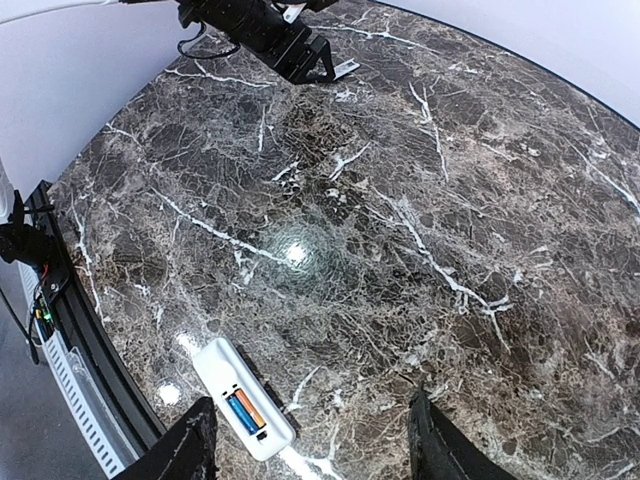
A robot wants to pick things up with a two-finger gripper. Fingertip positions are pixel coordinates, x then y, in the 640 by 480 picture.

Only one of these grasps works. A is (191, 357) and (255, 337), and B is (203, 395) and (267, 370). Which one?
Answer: B

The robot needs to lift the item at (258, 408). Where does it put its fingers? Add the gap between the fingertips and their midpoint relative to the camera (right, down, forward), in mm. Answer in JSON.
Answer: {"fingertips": [[219, 416], [269, 378]], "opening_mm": 69, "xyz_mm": [-67, 158, 316]}

